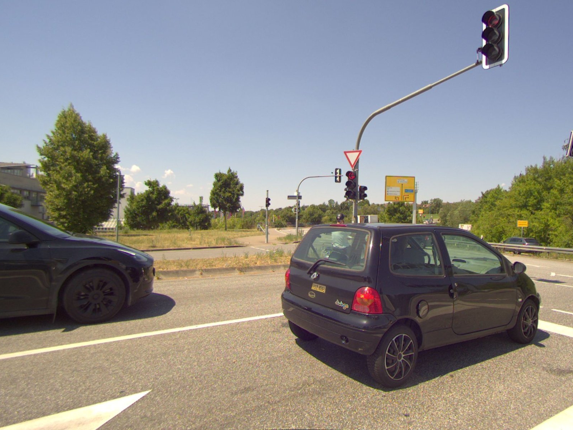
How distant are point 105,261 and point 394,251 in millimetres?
3829

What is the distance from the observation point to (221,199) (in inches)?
1766

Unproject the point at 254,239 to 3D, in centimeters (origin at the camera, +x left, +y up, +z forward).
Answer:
(208, -155, 2333)

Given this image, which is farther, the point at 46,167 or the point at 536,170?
the point at 536,170

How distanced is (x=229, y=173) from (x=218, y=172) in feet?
4.82

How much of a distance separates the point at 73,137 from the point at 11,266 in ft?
74.7

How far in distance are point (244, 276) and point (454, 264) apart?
5.07 meters

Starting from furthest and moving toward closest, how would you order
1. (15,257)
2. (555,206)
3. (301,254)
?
1. (555,206)
2. (15,257)
3. (301,254)

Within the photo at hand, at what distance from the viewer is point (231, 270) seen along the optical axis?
8.95m

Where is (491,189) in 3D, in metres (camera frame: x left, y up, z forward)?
(-39.12, 4.72, 65.48)

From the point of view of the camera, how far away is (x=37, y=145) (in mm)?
23720

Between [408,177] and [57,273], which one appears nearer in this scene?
[57,273]

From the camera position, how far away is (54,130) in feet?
79.5

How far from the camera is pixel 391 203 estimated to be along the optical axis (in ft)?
200

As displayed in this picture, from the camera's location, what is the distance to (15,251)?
170 inches

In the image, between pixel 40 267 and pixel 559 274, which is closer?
pixel 40 267

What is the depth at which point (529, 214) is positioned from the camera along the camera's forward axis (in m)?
35.7

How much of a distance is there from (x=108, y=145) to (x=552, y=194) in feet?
137

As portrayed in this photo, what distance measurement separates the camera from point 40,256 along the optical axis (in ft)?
14.9

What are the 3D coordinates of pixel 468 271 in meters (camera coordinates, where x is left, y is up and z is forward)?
(-2.04, -0.61, 3.84)

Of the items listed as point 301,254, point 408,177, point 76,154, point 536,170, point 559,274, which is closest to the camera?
point 301,254

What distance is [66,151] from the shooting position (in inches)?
909

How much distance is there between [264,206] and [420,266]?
1901 cm
